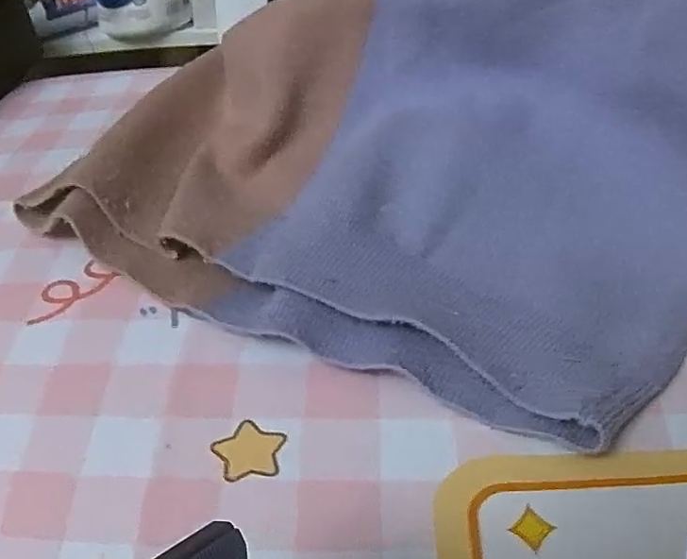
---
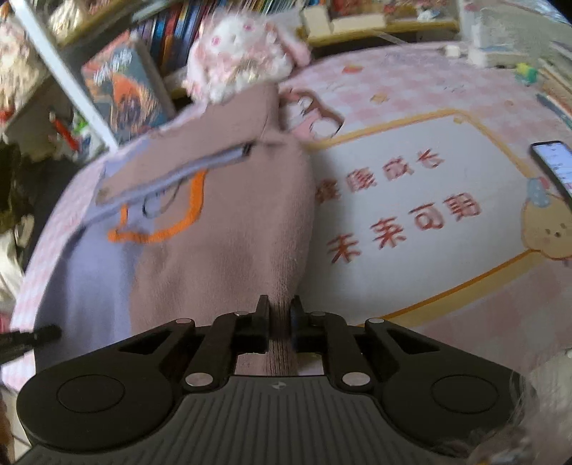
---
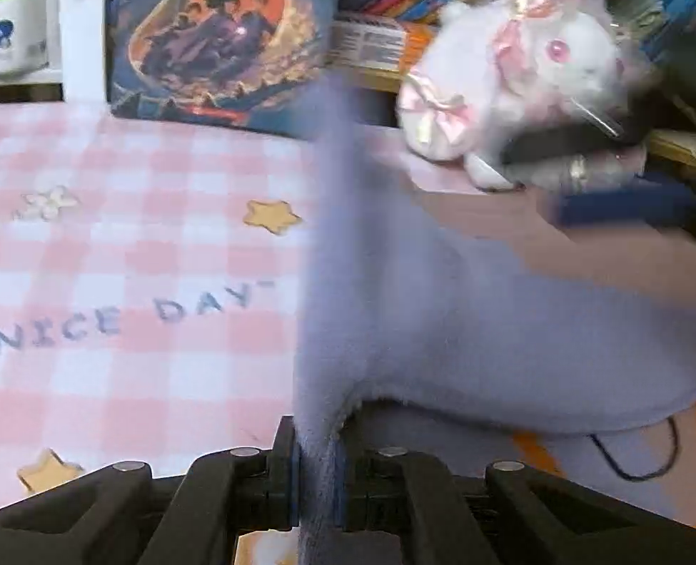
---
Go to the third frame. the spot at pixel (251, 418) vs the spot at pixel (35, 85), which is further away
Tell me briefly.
The spot at pixel (35, 85) is further.

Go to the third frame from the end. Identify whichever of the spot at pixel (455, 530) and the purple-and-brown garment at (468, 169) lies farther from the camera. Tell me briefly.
The purple-and-brown garment at (468, 169), I'd say.

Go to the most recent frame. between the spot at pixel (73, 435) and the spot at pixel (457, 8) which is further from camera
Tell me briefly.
The spot at pixel (457, 8) lies farther out.

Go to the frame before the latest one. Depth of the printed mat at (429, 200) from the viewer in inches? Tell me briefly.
Looks like 7.5 in.

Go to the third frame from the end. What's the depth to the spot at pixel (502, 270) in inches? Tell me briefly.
11.0 in, roughly.

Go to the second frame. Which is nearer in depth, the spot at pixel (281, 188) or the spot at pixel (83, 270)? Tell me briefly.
Pretty sure it's the spot at pixel (281, 188).

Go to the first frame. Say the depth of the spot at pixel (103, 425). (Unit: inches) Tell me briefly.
Estimated at 9.5 in.

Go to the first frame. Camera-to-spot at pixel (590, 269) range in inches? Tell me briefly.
11.2 in from the camera.

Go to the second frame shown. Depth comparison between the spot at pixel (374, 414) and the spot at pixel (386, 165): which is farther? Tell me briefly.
The spot at pixel (386, 165), by depth.

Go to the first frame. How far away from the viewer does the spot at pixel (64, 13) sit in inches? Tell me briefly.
Somewhere near 22.5 in.

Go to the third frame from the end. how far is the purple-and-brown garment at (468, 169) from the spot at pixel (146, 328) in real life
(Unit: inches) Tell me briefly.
About 6.0 in apart.

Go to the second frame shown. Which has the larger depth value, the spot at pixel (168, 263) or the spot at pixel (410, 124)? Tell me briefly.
The spot at pixel (410, 124) is the more distant one.

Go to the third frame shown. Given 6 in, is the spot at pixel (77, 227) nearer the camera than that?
No.

